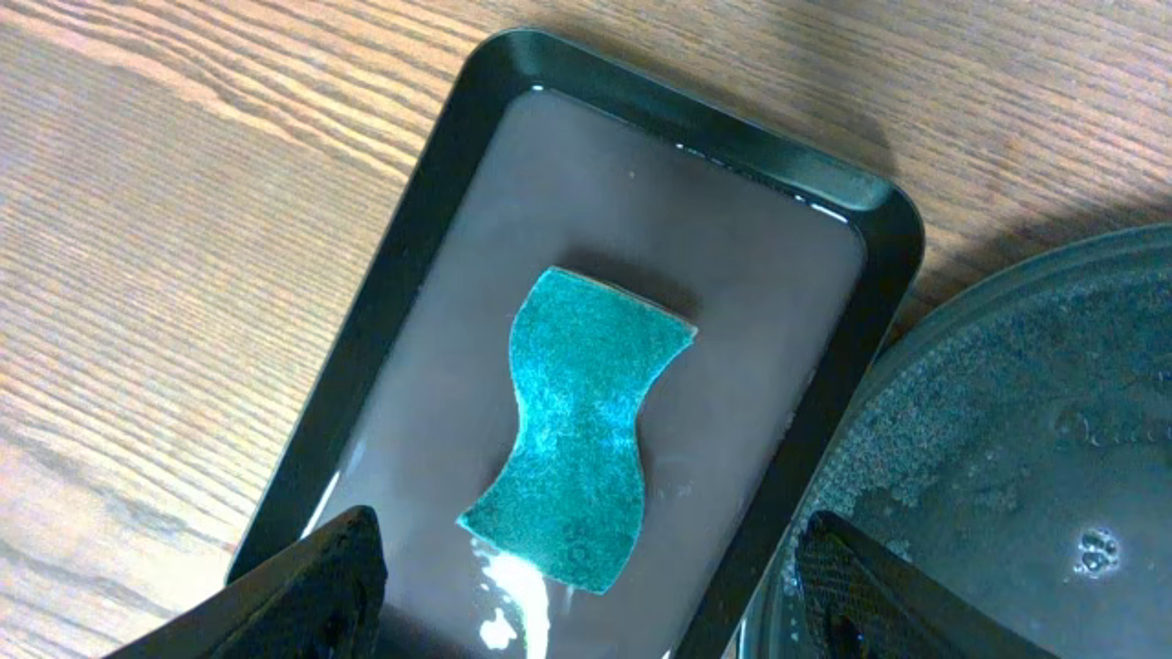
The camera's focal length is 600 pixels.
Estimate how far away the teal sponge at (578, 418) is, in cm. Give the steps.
True size: about 11.6 cm
Edge pixels: (537, 568), (616, 286)
Size in pixels = sqrt((616 - 537)^2 + (568 - 286)^2) = 293 px
Depth = focal length * true size / size in pixels = 600 * 11.6 / 293 = 23.8 cm
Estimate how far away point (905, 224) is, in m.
0.22
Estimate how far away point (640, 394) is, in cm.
23.7
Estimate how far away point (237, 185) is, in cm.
28.7
